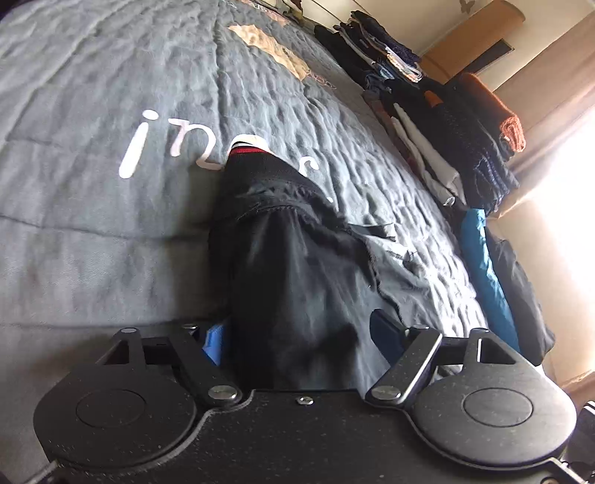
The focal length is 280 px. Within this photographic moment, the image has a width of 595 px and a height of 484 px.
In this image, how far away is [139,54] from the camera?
0.191m

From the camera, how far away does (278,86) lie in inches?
13.97

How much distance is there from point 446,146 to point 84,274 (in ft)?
2.198

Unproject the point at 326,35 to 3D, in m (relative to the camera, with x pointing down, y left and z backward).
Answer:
(-0.899, -0.092, -0.943)

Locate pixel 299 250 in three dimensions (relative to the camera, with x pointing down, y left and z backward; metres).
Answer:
(0.002, 0.003, -0.154)

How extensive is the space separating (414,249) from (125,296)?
33.8 cm

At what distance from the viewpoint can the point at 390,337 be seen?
11.3 centimetres

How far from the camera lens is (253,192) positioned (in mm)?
159

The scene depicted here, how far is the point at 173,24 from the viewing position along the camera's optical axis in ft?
0.877

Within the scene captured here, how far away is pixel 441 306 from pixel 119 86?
0.416 meters

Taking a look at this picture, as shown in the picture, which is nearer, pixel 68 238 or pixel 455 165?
pixel 68 238

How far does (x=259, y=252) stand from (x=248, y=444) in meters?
0.103

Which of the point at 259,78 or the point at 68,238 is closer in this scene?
the point at 68,238

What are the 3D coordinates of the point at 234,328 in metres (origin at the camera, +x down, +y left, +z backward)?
(0.040, 0.034, -0.128)

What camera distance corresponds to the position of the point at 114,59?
165mm

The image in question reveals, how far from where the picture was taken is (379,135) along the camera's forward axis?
561mm

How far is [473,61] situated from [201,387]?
6.806 ft

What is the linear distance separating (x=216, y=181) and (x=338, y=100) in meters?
0.426

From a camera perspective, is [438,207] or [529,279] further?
[529,279]

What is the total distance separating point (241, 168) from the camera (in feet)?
0.560

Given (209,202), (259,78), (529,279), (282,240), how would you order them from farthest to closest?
(529,279) > (259,78) > (209,202) > (282,240)

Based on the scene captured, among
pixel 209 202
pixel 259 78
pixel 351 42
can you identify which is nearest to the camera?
pixel 209 202

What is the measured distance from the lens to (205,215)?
6.45 inches
